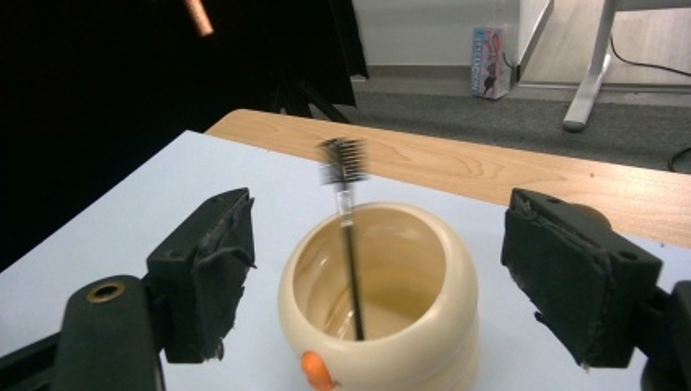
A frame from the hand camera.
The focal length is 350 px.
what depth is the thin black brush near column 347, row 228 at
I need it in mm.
210 millimeters, roughly.

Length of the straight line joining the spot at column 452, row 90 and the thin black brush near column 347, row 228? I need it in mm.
About 1429 millimeters, straight-line.

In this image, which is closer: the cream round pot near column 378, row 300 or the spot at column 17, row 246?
I'd say the cream round pot near column 378, row 300.

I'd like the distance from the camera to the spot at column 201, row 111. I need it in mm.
The spot at column 201, row 111 sits about 1272 millimeters away.

